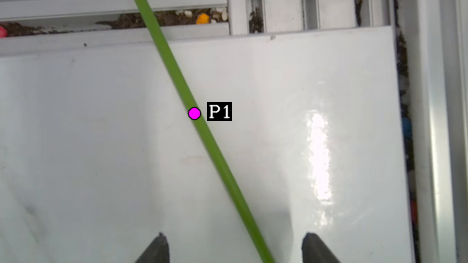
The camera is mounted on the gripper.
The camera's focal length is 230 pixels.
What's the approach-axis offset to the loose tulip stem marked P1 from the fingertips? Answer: About 1.3 inches
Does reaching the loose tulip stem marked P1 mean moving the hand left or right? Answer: Left
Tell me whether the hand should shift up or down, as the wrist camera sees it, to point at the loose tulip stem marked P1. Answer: Up
